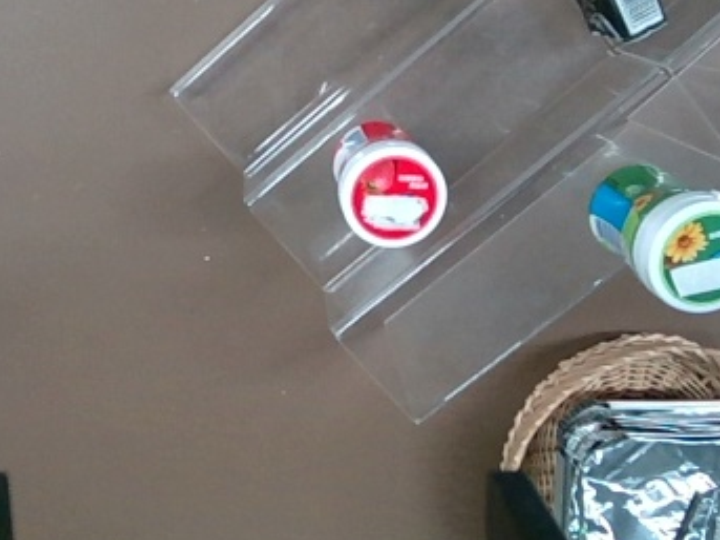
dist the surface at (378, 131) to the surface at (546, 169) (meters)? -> Looks like 0.175 m.
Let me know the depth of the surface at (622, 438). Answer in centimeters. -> 60.8 cm from the camera.
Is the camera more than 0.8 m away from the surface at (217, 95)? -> No
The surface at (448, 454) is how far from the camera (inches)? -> That's 26.3 in.
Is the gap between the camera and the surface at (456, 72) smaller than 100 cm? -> Yes
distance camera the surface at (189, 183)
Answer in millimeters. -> 570 mm, roughly.
